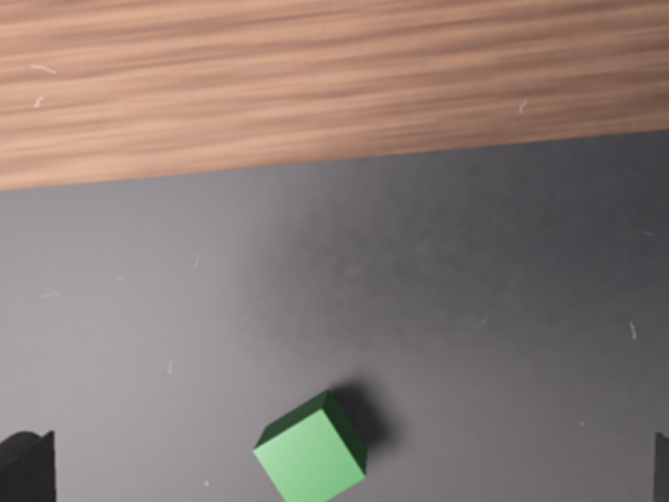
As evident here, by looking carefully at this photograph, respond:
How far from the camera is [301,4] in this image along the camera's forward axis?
0.216m

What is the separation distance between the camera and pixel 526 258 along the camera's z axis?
215mm

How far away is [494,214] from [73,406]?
0.133 meters

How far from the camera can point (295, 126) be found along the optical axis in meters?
0.218

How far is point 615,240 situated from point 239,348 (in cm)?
11.0

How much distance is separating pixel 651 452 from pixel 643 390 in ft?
0.059

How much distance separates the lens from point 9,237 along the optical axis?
22.5cm

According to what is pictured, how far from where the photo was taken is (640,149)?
0.211 metres

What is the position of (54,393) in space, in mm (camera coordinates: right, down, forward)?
(-82, 41, 228)

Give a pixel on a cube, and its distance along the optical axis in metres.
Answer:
(311, 453), 0.202 metres

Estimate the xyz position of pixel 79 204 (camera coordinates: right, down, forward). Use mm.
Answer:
(-72, -13, 223)

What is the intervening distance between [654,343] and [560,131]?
0.065m

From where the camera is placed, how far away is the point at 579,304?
8.47 inches

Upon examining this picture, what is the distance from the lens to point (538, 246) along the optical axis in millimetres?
215

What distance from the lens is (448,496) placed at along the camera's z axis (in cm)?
22.2
